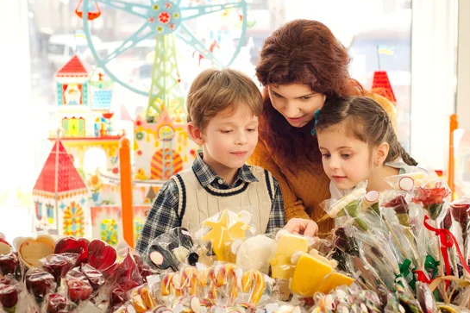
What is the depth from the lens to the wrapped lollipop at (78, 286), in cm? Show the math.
Edge pixels: (69, 270), (84, 300)
Real span across the view ≈ 5.4 cm
Span in the image = √((84 - 69)² + (300 - 270)²) = 34 px
Focal length ≈ 570 px
Distance from the camera = focal length · real span / span in the image = 570 · 5.4 / 34 = 90.5 cm
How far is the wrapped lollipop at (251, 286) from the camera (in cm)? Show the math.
Edge pixels: (253, 271), (253, 307)
Real span across the view ≈ 6.2 cm
Span in the image = 307 - 271 = 36 px
Distance from the camera = focal length · real span / span in the image = 570 · 6.2 / 36 = 98.2 cm
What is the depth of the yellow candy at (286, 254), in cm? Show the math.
Edge pixels: (295, 234), (282, 279)
Real span across the view ≈ 8.6 cm
Span in the image = √((295 - 282)² + (279 - 234)²) = 47 px
Distance from the camera = focal length · real span / span in the image = 570 · 8.6 / 47 = 104.3 cm
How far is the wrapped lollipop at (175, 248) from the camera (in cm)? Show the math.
Edge pixels: (146, 255), (199, 255)
Real span across the view ≈ 10.4 cm
Span in the image = 199 - 146 = 53 px
Distance from the camera = focal length · real span / span in the image = 570 · 10.4 / 53 = 111.8 cm
